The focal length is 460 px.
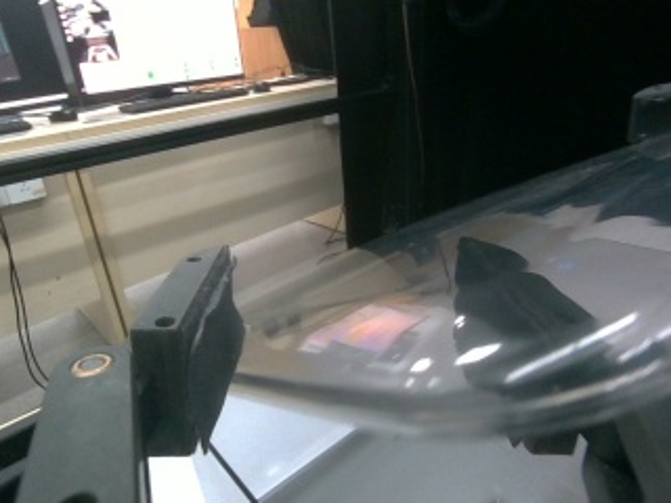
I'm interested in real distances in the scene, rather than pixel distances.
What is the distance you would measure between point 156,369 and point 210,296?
19 millimetres

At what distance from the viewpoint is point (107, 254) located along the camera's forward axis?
129.3cm

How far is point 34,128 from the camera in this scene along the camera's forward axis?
1.178m

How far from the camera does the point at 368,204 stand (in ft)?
4.876

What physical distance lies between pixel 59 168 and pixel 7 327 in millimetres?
583

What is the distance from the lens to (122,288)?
1361 mm

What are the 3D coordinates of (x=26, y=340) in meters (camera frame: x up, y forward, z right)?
(-0.315, 1.516, -1.092)

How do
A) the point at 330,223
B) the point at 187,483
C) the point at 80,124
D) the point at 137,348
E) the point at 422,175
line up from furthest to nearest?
the point at 330,223 > the point at 422,175 > the point at 80,124 > the point at 187,483 > the point at 137,348

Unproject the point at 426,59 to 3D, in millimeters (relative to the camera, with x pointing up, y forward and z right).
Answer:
(538, 1297, 252)

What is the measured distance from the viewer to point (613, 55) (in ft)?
3.464

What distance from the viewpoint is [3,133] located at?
1.183 metres

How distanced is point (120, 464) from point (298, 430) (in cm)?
22.5

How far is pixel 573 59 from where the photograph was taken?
111.8 centimetres

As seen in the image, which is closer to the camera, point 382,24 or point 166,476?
point 166,476

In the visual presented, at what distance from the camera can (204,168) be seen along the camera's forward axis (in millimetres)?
1431

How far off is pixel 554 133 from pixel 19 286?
4.748ft

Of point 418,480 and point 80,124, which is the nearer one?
point 418,480

